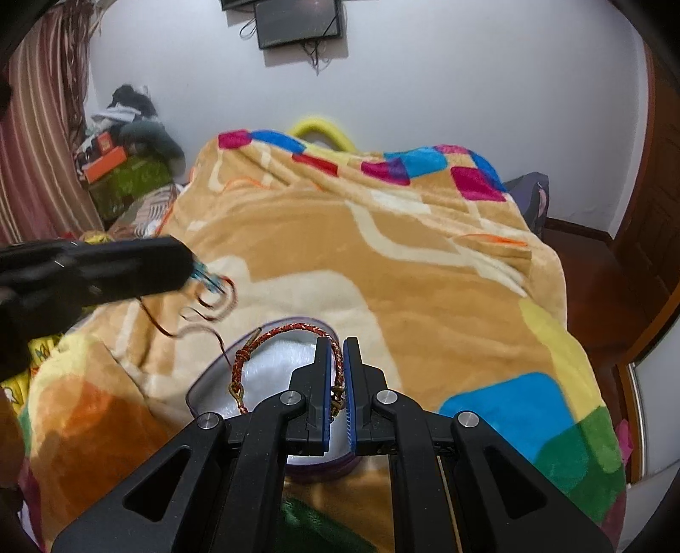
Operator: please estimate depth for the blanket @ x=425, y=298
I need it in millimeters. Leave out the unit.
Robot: 207
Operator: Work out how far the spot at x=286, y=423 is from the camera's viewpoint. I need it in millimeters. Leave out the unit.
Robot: 70
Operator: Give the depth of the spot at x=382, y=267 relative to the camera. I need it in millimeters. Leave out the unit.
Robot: 227
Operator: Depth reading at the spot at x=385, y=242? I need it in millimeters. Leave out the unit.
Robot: 245
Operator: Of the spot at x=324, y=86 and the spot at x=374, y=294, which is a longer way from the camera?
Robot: spot at x=324, y=86
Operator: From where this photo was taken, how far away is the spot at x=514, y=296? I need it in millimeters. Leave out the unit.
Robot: 206
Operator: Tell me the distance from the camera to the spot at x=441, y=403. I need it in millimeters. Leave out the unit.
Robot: 143
